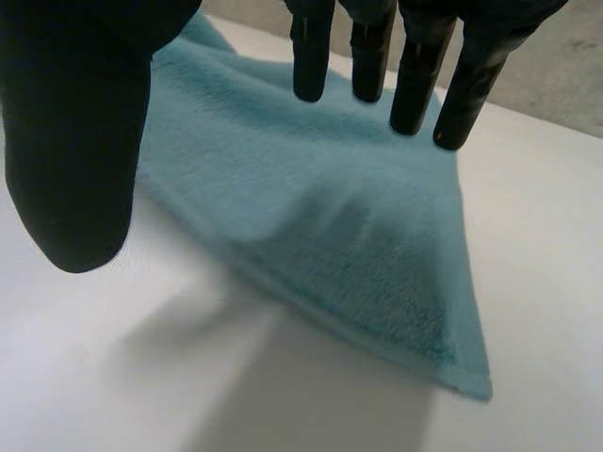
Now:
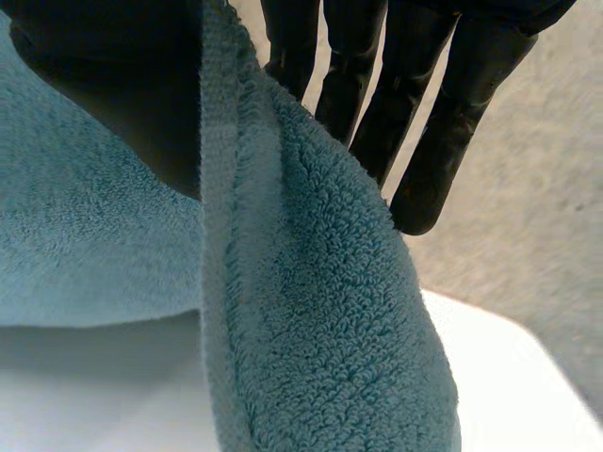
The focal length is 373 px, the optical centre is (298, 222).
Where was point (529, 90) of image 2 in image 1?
out of view
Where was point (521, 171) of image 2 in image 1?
out of view
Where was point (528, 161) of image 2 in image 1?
out of view
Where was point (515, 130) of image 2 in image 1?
out of view
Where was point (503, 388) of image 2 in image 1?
out of view
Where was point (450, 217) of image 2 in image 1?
out of view
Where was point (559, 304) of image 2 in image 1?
out of view
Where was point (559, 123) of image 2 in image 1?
out of view
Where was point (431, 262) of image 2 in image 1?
[596, 97]
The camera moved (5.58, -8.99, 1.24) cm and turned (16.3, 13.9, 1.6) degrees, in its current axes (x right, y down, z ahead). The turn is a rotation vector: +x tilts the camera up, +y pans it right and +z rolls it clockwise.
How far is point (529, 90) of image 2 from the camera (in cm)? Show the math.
In image 1: out of view, so can't triangulate
Depth by eye ≈ 55.1 cm
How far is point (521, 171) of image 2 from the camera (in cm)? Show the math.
In image 1: out of view, so can't triangulate
Depth by eye ≈ 57.7 cm
